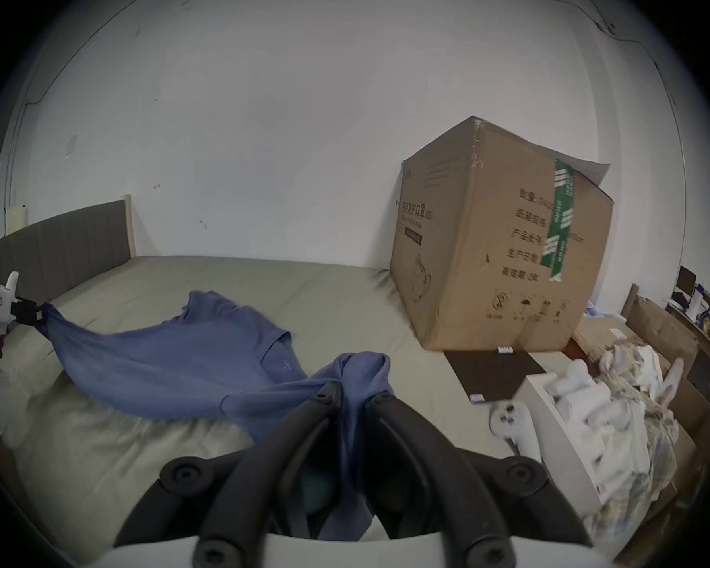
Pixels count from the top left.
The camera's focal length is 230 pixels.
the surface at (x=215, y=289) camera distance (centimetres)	62
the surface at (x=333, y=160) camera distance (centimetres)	85
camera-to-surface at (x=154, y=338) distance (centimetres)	33
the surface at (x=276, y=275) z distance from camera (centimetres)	80
